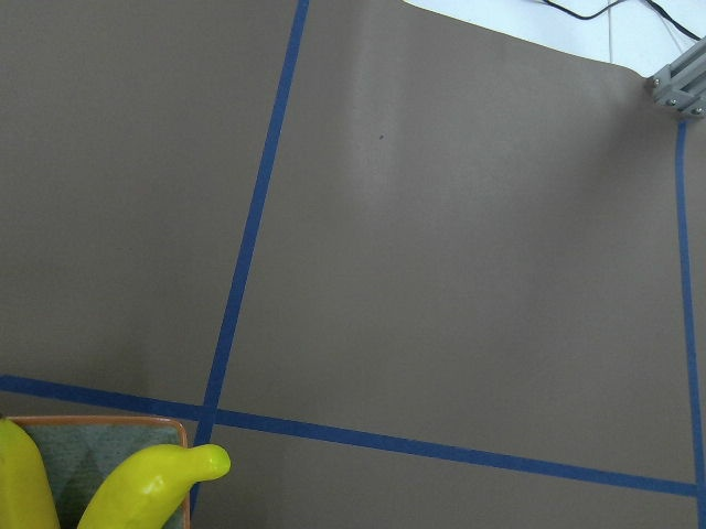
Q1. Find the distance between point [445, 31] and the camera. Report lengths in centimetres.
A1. ~48.9 cm

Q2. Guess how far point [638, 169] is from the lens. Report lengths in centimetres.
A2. ~49.6 cm

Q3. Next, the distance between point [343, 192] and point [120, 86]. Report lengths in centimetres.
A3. ~19.3 cm

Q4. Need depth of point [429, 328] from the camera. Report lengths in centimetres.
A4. ~40.2 cm

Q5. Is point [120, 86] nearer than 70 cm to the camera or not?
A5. yes

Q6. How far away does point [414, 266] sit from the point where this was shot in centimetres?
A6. ~41.4 cm

